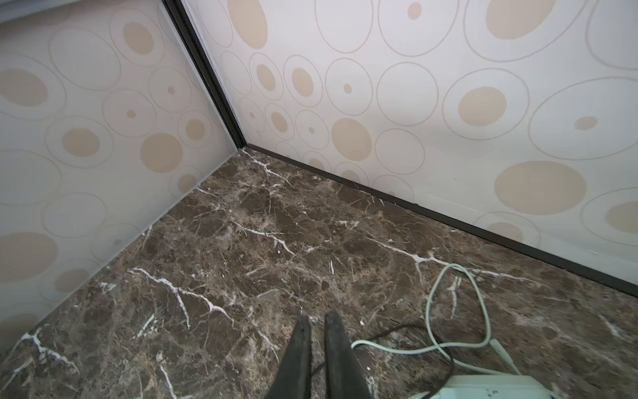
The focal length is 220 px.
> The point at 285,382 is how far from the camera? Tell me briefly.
From where the picture was taken, the point at 285,382 is about 6.0 cm away.
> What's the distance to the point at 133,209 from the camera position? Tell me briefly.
The estimated depth of the point at 133,209 from the camera is 60.4 cm.
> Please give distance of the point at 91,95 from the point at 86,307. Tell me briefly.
Measured point to point, the point at 91,95 and the point at 86,307 are 41.9 cm apart.
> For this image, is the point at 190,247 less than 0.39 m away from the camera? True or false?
False
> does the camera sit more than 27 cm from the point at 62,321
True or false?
True
